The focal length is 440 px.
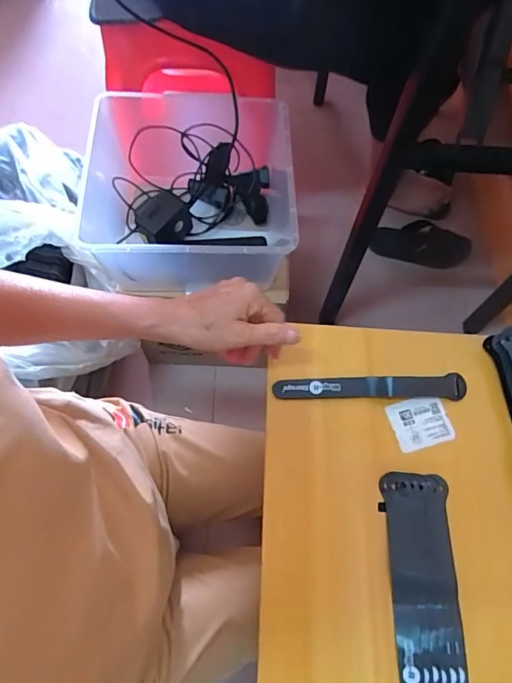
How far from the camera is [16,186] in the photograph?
83.3 cm

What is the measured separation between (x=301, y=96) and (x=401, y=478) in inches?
51.59

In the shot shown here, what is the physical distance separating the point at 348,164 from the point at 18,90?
122.0 cm

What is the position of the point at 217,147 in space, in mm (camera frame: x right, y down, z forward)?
(-63, -325, 768)

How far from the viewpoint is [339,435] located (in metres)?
0.427

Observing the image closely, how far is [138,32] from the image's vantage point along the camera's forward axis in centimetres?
75.5

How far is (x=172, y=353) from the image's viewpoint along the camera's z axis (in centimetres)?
95.4

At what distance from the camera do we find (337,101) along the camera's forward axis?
132.9 centimetres

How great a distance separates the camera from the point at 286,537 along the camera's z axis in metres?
0.409

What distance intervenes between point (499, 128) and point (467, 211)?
0.670 m

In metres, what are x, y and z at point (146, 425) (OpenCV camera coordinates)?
(-0.126, 0.097, 0.511)

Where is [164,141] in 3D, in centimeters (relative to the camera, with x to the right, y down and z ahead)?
(-15.6, -34.0, 78.2)

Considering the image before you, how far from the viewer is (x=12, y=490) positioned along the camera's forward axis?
0.749 ft

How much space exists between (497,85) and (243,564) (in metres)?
0.642

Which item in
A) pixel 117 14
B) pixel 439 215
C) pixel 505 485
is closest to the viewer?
pixel 505 485

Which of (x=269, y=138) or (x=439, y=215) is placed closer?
(x=269, y=138)

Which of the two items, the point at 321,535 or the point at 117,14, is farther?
the point at 117,14

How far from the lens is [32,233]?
724mm

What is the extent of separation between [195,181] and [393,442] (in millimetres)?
583

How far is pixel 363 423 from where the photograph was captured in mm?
433

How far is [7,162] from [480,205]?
1.114 metres

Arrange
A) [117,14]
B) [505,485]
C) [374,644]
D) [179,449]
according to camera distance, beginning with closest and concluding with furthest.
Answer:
[374,644] < [505,485] < [179,449] < [117,14]
